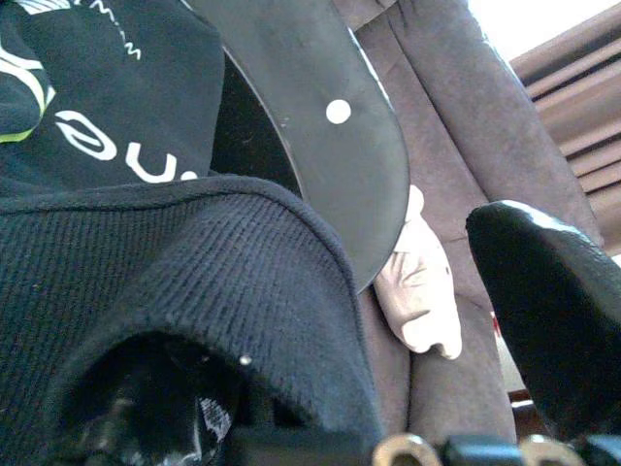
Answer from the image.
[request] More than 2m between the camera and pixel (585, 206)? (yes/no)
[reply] no
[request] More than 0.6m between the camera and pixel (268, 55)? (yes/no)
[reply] no
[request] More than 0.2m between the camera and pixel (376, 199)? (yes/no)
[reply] yes
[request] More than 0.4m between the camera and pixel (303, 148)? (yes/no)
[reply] no
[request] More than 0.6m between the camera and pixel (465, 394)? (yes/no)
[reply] yes
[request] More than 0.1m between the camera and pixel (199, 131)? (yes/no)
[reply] yes
